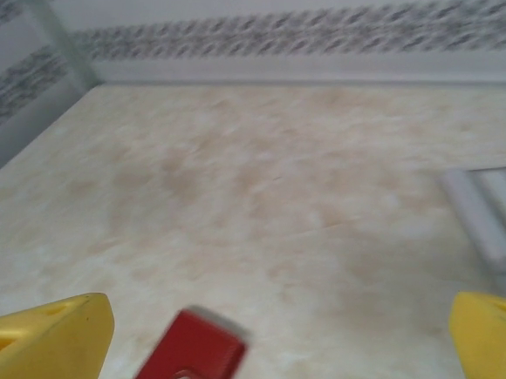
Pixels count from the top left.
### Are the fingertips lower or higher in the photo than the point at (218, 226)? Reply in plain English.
The fingertips are lower in the photo.

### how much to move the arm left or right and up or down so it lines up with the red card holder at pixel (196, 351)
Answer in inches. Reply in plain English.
2.8 inches to the left and 7.4 inches down should do it.

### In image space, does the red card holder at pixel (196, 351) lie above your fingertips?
No.

